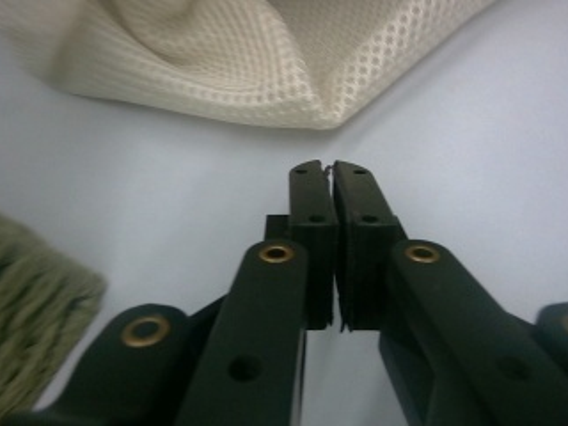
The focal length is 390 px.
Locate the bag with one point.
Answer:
(283, 61)

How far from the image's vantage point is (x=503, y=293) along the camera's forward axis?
11.1 centimetres

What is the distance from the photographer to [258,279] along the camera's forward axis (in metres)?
0.069

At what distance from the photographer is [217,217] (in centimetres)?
13.7

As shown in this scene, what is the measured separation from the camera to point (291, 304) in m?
0.062

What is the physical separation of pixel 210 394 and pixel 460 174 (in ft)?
0.377

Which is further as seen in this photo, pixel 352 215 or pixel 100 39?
pixel 100 39

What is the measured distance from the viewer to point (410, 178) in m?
0.133

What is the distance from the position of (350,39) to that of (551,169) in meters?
0.086

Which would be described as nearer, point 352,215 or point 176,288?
point 352,215

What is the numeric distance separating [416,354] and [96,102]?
166 millimetres

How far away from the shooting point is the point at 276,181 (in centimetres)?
14.0

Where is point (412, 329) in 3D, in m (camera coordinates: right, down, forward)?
(0.022, 0.020, 0.064)

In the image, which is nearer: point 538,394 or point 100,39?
point 538,394

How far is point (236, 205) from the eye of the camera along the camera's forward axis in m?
0.138

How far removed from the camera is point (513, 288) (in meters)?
0.112

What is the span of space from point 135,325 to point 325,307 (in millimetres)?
39

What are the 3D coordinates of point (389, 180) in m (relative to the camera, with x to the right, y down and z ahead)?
(0.037, -0.012, 0.134)
